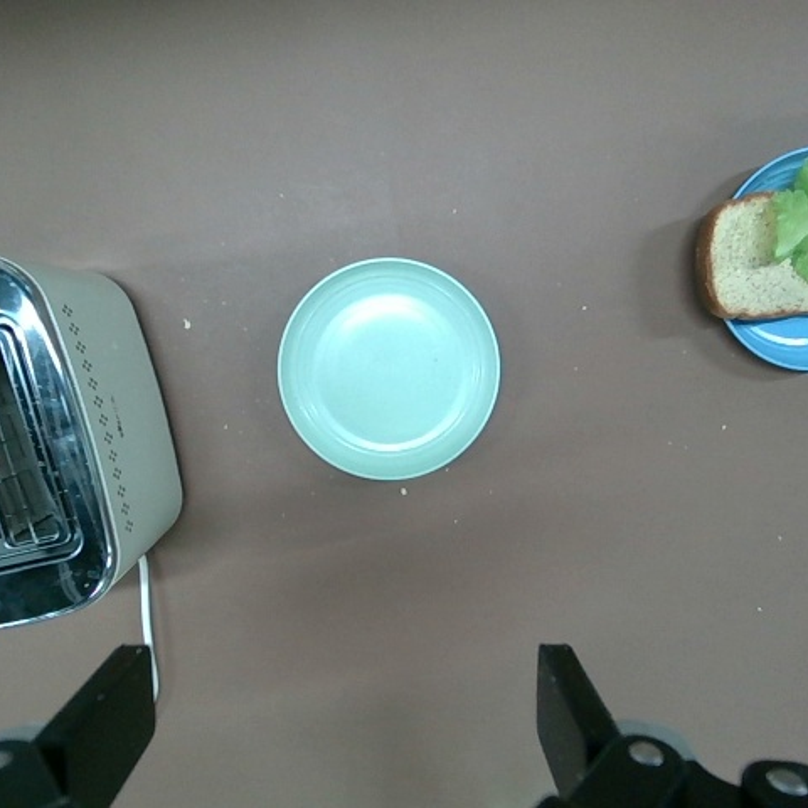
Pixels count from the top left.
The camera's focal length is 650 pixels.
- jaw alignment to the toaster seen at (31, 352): left 221 millimetres; up 77 millimetres
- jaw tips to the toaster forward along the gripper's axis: 260 millimetres
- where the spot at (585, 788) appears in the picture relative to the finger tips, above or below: below
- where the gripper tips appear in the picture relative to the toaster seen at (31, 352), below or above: below
